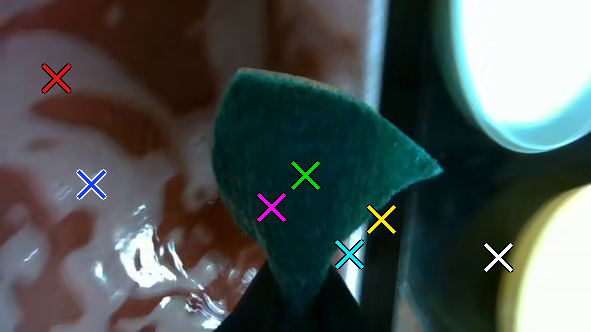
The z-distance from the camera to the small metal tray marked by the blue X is 12.6 cm.
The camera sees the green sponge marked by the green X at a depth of 7.7 cm.
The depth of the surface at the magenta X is 7.8 cm.
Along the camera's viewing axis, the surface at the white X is 19.8 cm out.
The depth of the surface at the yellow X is 15.7 cm.
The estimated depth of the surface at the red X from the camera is 11.5 cm.
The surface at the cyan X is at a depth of 15.8 cm.
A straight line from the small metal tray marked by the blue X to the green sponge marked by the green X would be 10.2 cm long.
